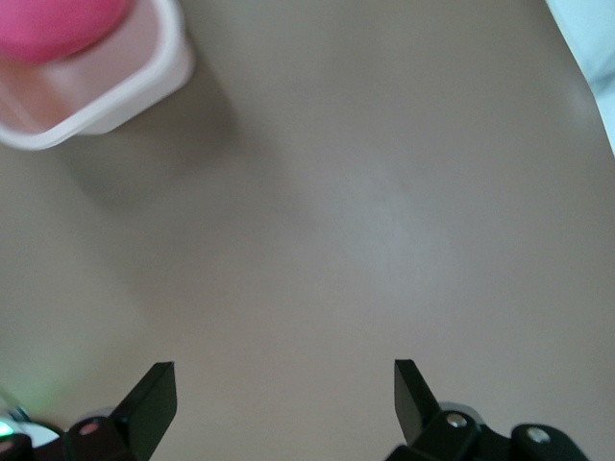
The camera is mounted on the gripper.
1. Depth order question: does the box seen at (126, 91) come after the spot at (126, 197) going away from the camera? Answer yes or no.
no
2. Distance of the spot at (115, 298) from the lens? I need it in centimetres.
56.7 centimetres
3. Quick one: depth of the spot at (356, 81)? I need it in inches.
20.0 inches
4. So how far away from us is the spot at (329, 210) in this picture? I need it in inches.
21.3 inches
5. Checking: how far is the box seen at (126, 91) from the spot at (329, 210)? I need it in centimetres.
29.4 centimetres
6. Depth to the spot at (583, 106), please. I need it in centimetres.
51.0 centimetres
